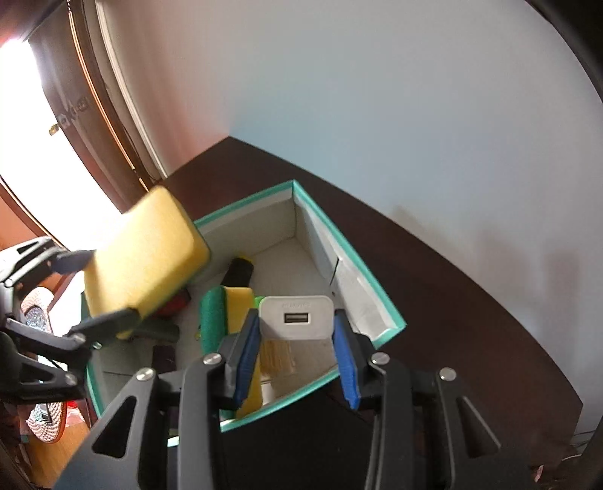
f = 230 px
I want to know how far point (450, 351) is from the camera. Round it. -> about 0.23 m
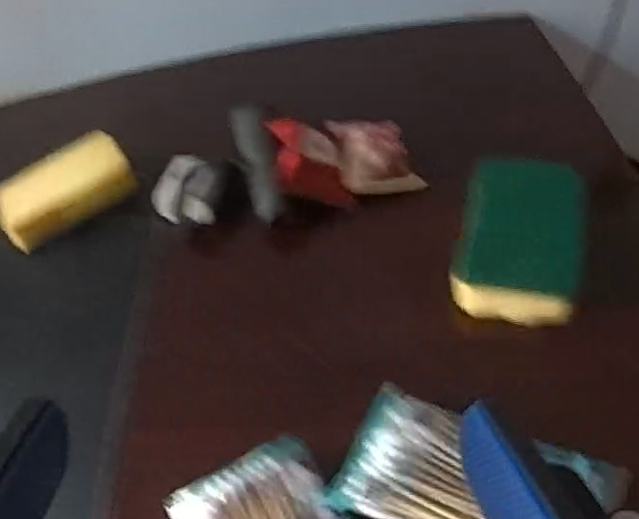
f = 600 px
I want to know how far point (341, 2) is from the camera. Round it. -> about 0.57 m
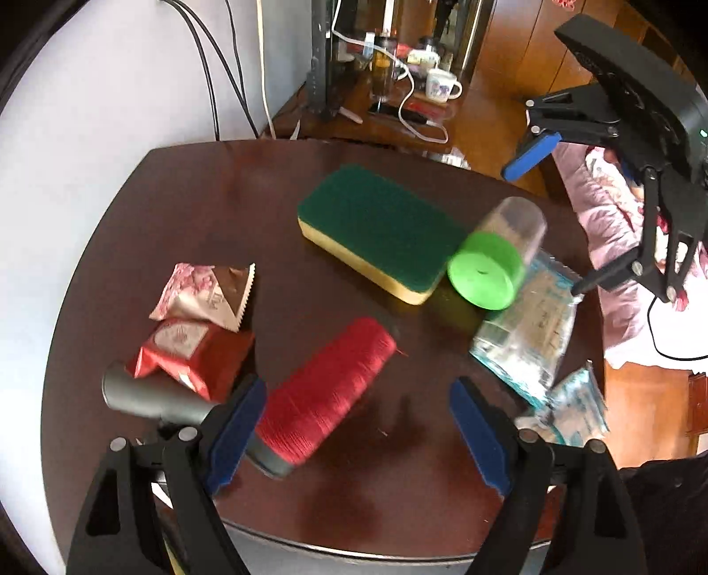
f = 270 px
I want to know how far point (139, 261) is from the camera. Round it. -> about 0.20 m
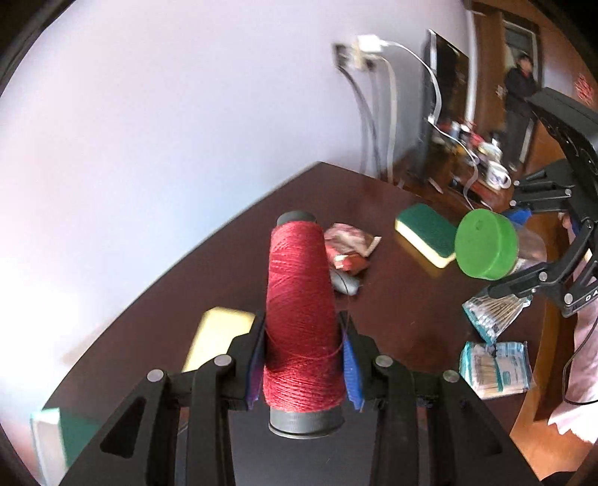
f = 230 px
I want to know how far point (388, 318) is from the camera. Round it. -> about 0.27 m
